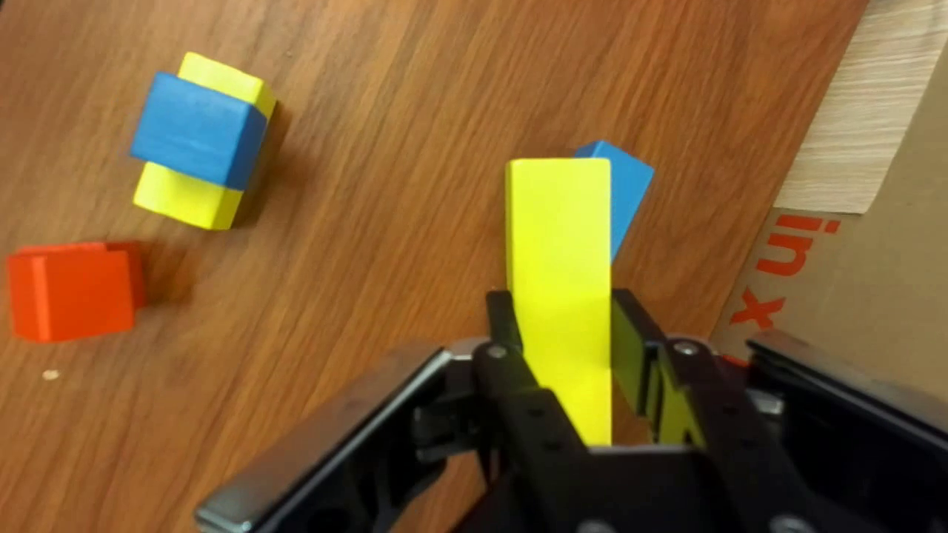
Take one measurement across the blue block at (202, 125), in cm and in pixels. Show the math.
Physical size ≈ 2.8 cm
Opposite edges: (186, 174), (215, 91)
Size in the image = √((215 − 186)² + (174 − 91)²) = 88 px
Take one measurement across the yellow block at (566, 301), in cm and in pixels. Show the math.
Physical size ≈ 2.7 cm
Opposite edges: (514, 302), (609, 301)
Size in the image = √((609 − 514)² + (302 − 301)²) = 95 px
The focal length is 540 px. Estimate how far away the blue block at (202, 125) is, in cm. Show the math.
Distance = focal length × physical size ÷ size in the image = 540 × 2.8 ÷ 88 = 17.2 cm
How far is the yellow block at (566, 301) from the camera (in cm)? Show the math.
Distance = focal length × physical size ÷ size in the image = 540 × 2.7 ÷ 95 = 15.3 cm
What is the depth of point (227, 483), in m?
0.086
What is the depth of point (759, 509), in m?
0.072
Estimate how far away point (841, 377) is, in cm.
11.4
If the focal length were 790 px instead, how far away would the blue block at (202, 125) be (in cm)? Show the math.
Distance = focal length × physical size ÷ size in the image = 790 × 2.8 ÷ 88 = 25.1 cm
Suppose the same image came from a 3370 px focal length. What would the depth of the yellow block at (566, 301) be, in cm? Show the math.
Distance = focal length × physical size ÷ size in the image = 3370 × 2.7 ÷ 95 = 95.8 cm
